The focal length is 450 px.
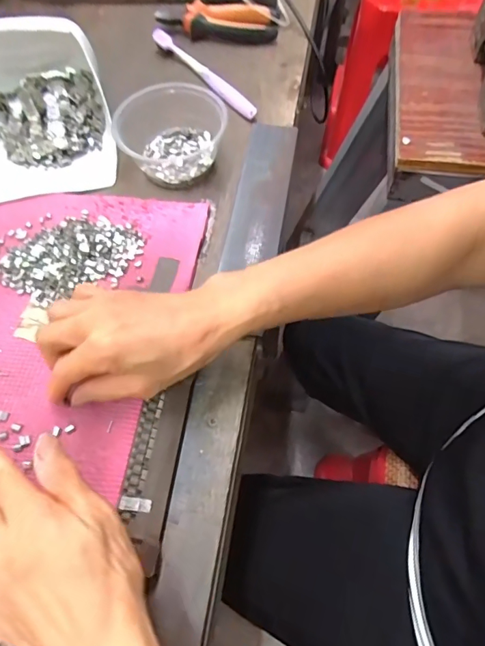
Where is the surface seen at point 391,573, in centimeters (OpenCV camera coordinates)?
(16.0, 27.0, 48.5)

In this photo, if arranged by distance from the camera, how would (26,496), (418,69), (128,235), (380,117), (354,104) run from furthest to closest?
(354,104), (380,117), (418,69), (128,235), (26,496)

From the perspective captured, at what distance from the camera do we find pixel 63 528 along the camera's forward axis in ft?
0.780

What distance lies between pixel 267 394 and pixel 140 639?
0.823 metres

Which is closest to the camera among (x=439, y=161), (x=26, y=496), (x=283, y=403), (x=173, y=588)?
(x=26, y=496)

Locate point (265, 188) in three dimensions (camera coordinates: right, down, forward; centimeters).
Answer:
(2.2, -13.2, 44.3)

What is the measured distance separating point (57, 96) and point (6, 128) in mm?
63

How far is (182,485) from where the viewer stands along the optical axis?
324mm

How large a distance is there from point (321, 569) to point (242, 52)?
0.613 meters

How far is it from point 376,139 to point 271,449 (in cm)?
68.8

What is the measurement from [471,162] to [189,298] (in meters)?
0.384

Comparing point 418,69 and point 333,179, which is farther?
point 333,179

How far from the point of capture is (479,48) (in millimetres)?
556

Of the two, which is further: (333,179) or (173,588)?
(333,179)

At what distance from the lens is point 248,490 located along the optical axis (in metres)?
0.563

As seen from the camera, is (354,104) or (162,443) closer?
(162,443)

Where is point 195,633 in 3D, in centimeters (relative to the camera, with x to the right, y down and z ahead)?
(-3.0, 19.4, 28.3)

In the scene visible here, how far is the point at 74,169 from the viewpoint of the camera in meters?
0.466

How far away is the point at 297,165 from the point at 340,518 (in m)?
1.188

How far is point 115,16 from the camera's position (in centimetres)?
59.3

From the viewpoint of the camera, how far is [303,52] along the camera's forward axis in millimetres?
553

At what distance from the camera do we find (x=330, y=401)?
0.763 m

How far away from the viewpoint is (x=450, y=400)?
53.6 centimetres
